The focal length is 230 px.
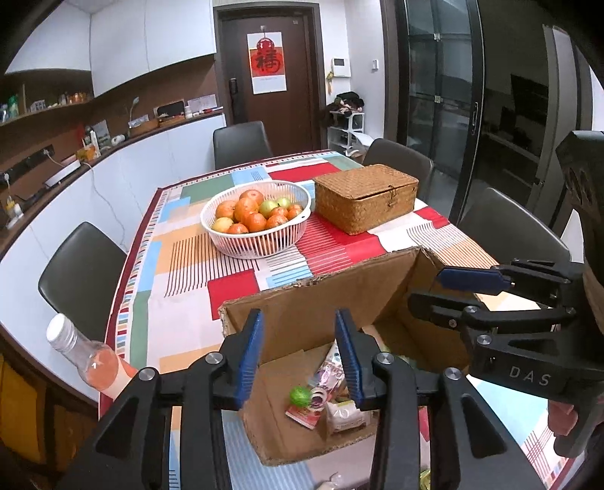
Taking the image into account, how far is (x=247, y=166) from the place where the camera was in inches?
38.78

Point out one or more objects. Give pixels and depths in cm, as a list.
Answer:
- closed wicker box (366, 196): 48.4 cm
- open cardboard box (302, 302): 23.7 cm

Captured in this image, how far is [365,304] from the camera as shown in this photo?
11.29 inches

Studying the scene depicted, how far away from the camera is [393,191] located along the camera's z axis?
0.512m

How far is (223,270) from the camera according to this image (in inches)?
18.53

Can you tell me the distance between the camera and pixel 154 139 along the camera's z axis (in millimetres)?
1382

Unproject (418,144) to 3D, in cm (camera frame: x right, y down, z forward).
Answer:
(96.3, -90.4, 153.1)

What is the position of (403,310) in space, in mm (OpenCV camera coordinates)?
(157, 82, 319)

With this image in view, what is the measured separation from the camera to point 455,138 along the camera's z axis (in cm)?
116.1

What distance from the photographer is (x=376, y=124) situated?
5.752 feet

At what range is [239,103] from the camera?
72.09 inches

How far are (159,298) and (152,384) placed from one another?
0.425 meters

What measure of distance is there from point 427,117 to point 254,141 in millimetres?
1305

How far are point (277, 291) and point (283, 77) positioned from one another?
240.4 centimetres

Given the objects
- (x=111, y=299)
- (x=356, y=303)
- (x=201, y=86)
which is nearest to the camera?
(x=356, y=303)

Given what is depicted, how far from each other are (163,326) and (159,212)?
530 mm

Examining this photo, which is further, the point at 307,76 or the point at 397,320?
the point at 307,76
